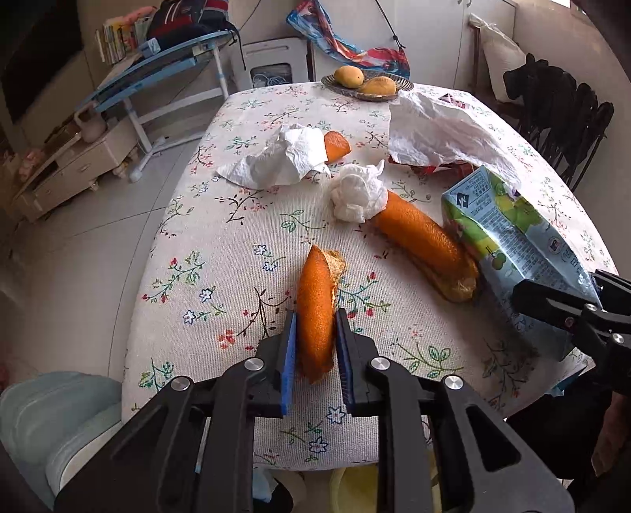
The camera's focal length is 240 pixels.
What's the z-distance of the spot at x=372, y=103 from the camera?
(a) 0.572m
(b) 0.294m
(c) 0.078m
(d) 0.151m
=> b
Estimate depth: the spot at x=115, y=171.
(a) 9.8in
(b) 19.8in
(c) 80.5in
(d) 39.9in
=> d
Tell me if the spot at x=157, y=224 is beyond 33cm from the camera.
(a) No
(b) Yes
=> b
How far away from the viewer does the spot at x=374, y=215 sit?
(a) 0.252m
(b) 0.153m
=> b
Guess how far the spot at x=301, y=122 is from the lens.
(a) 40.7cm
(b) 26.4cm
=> b
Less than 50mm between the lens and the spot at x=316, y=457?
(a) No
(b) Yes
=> a
